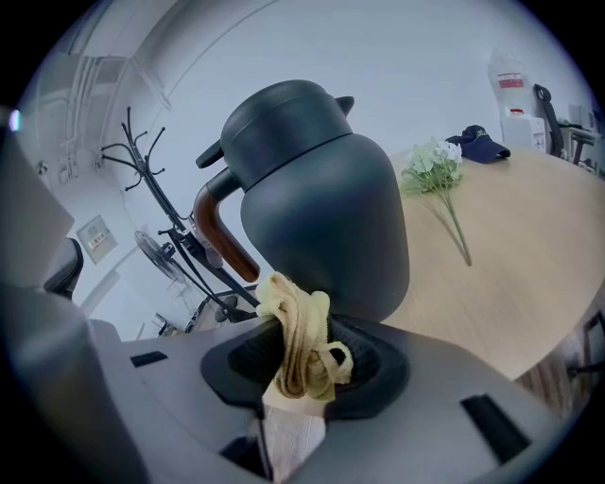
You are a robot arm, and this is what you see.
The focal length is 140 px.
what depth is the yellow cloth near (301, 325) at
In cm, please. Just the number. 9.4
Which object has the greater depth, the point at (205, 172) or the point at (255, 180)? point at (205, 172)
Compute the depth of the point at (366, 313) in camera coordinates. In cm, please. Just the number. 11.9
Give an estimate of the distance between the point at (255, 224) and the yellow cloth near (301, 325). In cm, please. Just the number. 7.6
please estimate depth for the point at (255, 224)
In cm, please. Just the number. 8.4
